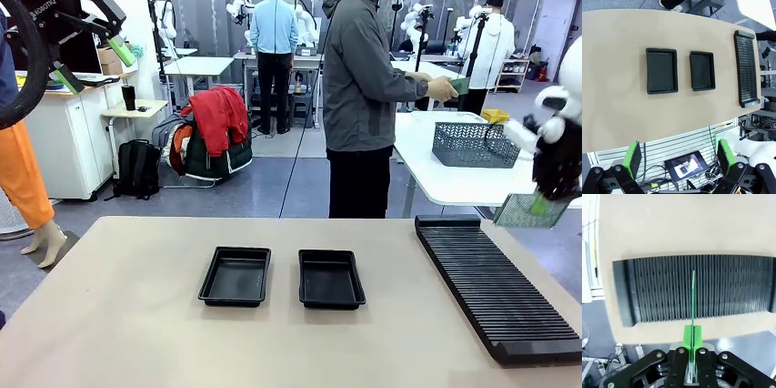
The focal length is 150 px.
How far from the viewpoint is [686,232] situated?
1.182 feet

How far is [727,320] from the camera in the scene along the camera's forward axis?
0.429m

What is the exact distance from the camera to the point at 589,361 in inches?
55.10

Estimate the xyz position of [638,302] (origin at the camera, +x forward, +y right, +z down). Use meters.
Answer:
(0.382, -0.110, 0.031)

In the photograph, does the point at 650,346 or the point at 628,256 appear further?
the point at 650,346

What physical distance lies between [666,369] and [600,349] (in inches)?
68.51

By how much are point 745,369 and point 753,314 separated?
16.11 inches

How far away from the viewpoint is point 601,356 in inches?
57.30

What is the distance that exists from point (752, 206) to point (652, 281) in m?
0.369

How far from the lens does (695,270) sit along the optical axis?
1.214 ft

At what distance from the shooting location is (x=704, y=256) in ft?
1.181

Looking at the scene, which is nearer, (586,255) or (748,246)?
(748,246)

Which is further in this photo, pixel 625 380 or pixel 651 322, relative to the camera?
pixel 651 322

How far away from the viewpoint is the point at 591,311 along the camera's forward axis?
1.325m

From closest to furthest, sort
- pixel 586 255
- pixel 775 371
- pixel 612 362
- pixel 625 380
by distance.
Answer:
pixel 625 380 → pixel 586 255 → pixel 775 371 → pixel 612 362

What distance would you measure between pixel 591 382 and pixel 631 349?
3.391 feet

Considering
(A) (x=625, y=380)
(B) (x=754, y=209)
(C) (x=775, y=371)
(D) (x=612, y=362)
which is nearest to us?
(A) (x=625, y=380)

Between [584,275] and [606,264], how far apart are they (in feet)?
0.689

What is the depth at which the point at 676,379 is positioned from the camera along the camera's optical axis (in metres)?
0.075

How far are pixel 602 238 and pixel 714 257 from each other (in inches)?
12.37

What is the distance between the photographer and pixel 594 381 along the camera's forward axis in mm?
1560

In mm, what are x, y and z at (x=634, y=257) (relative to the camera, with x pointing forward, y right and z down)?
(369, -121, -89)

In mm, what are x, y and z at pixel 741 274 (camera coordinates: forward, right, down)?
(376, 175, -47)
